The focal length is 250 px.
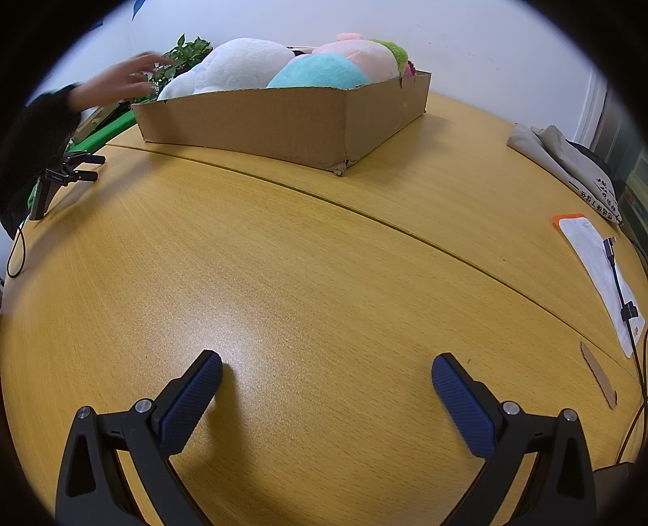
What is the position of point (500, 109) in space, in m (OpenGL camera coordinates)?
(0.520, 0.506, -0.473)

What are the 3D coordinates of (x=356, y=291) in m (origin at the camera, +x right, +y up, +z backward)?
(0.017, -0.007, -0.139)

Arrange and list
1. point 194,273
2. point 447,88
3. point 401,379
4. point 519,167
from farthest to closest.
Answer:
1. point 447,88
2. point 519,167
3. point 194,273
4. point 401,379

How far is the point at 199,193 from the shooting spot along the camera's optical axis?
0.199m

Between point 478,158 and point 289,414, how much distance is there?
34.1 cm

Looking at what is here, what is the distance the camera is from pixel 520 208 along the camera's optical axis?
19.2cm

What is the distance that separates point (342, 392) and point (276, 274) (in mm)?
76

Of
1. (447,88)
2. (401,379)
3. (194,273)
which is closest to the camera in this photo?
(401,379)

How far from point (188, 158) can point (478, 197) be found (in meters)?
0.325

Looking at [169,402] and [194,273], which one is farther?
[194,273]

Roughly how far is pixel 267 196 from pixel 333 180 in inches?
2.27

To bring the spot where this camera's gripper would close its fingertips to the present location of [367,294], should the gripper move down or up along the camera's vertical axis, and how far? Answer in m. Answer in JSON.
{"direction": "up", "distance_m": 0.028}

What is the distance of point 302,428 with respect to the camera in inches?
3.77

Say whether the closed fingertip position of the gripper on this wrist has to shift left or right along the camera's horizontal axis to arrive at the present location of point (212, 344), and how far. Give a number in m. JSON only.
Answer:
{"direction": "left", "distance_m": 0.061}

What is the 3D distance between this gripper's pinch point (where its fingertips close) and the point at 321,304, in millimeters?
23

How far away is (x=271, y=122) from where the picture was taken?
0.192m

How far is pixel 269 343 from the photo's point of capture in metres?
0.120

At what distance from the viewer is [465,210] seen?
7.23 inches

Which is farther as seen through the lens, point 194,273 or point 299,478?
point 194,273

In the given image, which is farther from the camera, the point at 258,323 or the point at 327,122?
the point at 327,122

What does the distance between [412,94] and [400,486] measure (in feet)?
1.296

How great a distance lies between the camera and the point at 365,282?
142mm

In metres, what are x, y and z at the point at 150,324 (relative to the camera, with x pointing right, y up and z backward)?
(-0.106, -0.028, -0.123)

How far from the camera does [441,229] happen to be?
0.168 metres

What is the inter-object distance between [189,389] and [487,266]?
184 mm

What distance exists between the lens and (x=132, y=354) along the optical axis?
112 mm

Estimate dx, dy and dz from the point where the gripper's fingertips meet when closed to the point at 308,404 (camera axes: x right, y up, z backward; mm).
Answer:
(-9, -20, 26)
